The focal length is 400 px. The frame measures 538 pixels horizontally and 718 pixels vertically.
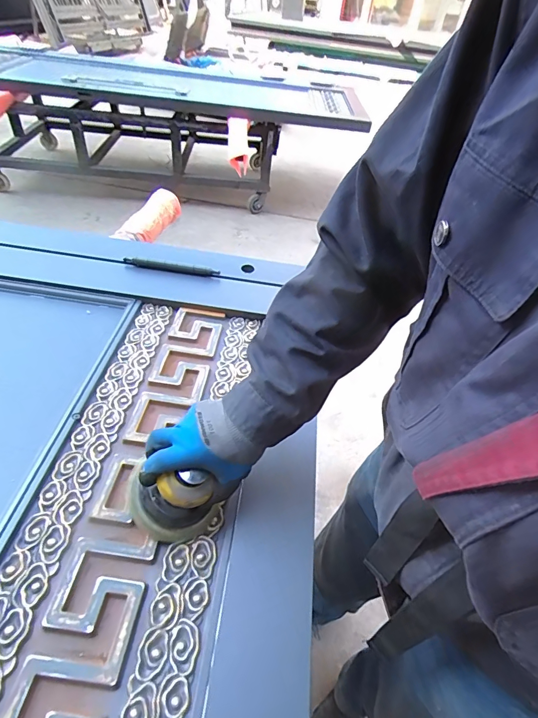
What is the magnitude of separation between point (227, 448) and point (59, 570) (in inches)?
9.45

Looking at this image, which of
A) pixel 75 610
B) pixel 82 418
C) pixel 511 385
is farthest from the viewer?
pixel 82 418

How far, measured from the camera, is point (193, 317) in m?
0.768

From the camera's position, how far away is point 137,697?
38.1 cm

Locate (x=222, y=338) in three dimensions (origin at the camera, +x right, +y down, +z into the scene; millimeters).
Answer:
(-86, -38, 736)

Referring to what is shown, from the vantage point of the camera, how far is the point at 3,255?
2.816 feet

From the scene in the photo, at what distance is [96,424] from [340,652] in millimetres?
951

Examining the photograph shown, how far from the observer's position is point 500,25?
0.765 feet

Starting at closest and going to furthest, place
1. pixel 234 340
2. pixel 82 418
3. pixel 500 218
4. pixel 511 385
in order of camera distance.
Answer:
pixel 511 385 → pixel 500 218 → pixel 82 418 → pixel 234 340

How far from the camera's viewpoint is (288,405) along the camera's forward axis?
0.434 metres

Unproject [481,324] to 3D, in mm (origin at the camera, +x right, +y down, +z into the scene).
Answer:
(126, -20, 234)

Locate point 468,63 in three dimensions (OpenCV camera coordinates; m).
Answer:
(0.128, -0.189, 0.254)

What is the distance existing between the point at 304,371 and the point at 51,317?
604 millimetres

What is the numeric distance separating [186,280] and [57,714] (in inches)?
27.44

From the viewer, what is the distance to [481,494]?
0.192 meters

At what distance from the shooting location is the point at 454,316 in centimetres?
25.4

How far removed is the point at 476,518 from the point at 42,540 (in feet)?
1.583

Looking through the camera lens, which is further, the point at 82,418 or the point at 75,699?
the point at 82,418

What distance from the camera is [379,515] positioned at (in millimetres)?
429

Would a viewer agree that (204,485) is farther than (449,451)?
Yes

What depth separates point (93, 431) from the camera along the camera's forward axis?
58.0 cm

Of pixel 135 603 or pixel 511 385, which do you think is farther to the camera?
pixel 135 603

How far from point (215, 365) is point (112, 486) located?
25.5cm
